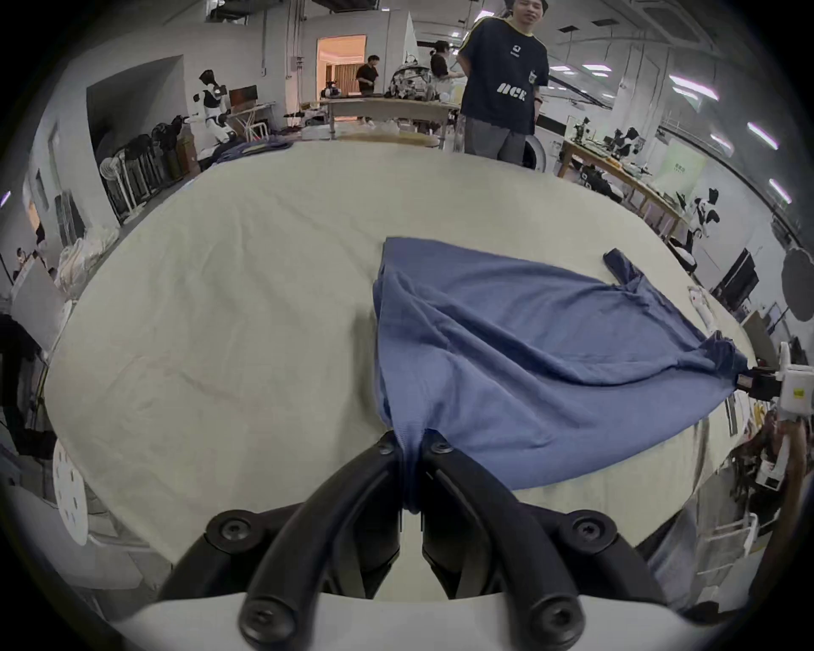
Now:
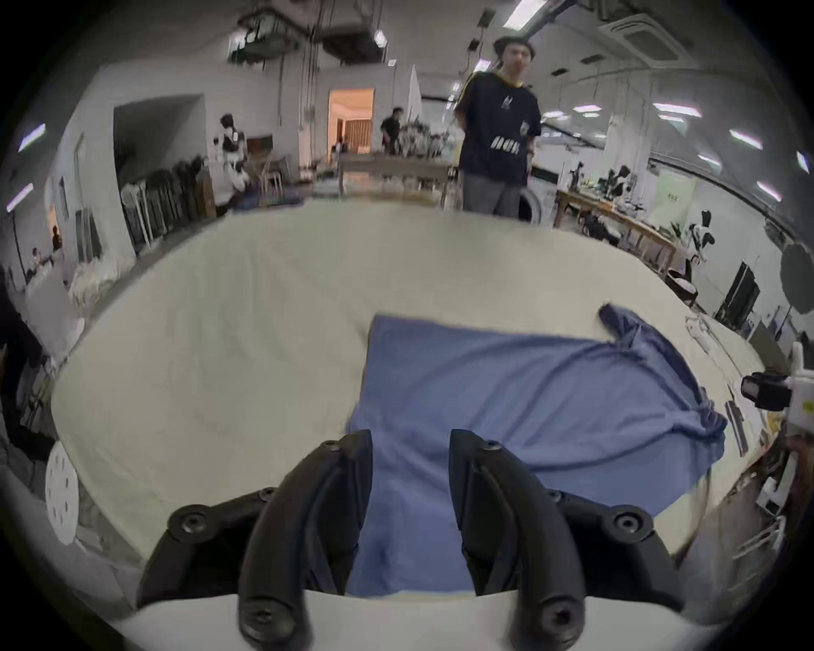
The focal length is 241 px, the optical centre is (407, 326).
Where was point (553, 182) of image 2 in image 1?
[560, 133]
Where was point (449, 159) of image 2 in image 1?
[450, 102]
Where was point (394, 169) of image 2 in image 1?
[389, 111]
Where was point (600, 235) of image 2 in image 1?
[604, 191]
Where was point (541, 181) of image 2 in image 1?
[547, 131]
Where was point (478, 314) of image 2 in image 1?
[487, 243]
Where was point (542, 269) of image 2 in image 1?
[547, 211]
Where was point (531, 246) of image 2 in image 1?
[535, 189]
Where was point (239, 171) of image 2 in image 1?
[222, 124]
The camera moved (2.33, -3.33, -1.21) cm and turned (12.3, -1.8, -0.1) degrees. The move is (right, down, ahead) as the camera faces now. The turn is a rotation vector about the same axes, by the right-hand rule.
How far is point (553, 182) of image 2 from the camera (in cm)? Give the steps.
In image 1: (560, 133)
Lens distortion: too large to triangulate
Estimated depth ≈ 116.2 cm
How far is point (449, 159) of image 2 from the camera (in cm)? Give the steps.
In image 1: (450, 102)
Lens distortion: too large to triangulate
Estimated depth ≈ 131.0 cm
